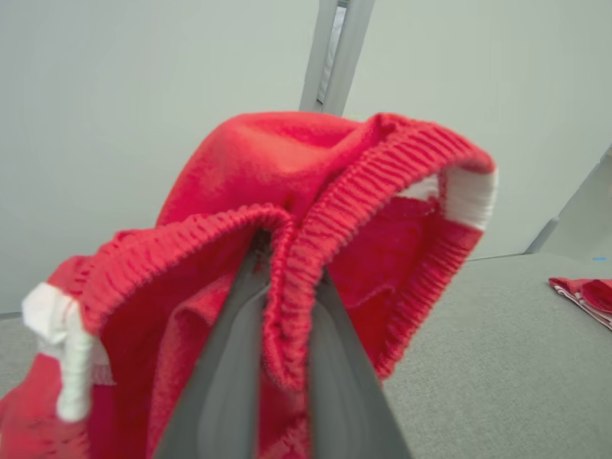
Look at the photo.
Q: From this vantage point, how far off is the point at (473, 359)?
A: Seen from the camera, the point at (473, 359) lies at a depth of 37.6 cm.
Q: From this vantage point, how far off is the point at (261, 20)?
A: Seen from the camera, the point at (261, 20) lies at a depth of 43.8 cm.
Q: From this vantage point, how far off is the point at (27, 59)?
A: Seen from the camera, the point at (27, 59) lies at a depth of 35.7 cm.
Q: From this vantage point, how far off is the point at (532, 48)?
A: Seen from the camera, the point at (532, 48) lies at a depth of 63.3 cm.
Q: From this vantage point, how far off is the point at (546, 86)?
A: Seen from the camera, the point at (546, 86) lies at a depth of 71.0 cm.
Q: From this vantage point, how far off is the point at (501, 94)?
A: Seen from the camera, the point at (501, 94) lies at a depth of 67.8 cm.
